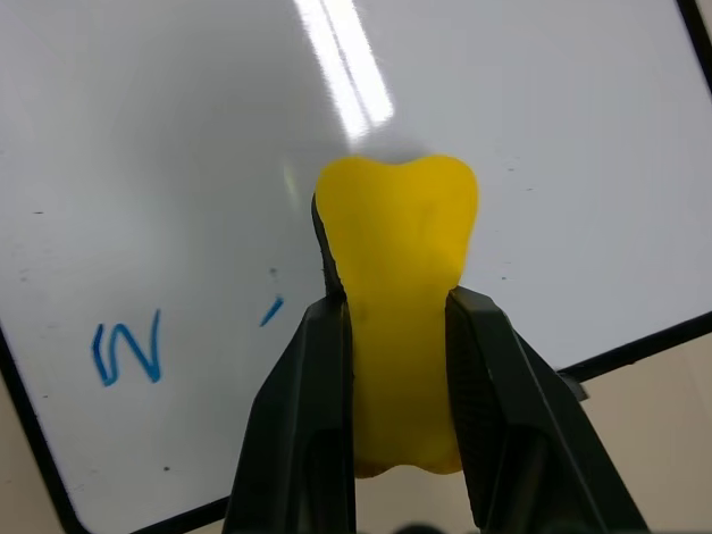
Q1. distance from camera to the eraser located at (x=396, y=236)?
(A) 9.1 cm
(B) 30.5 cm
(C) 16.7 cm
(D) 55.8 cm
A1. A

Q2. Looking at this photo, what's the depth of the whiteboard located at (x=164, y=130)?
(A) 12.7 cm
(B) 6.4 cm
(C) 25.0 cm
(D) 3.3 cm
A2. A

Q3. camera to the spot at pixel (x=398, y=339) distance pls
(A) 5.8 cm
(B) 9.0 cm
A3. B

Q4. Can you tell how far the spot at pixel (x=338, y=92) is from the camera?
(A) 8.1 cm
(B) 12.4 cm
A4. B

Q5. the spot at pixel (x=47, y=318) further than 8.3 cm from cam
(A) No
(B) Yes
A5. B

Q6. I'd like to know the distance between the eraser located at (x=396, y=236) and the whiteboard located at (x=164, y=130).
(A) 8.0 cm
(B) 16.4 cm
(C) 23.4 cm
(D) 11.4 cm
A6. A

